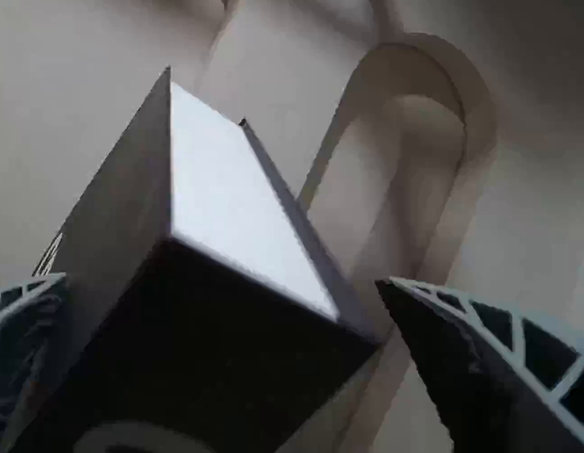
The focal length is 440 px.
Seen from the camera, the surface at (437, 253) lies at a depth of 202.2 cm.
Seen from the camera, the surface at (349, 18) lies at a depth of 154.9 cm.
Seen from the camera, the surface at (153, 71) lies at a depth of 149.0 cm.
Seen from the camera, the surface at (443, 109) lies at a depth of 201.7 cm.
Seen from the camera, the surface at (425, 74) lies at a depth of 194.7 cm.
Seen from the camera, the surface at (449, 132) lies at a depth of 205.2 cm.
